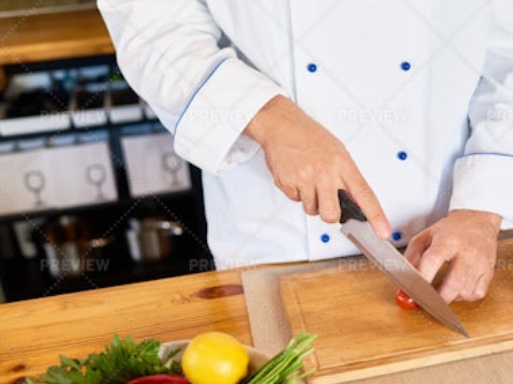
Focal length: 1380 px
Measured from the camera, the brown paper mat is 1.6 m away.
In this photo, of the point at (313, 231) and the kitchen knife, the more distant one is the point at (313, 231).
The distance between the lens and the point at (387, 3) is 1.8 m.
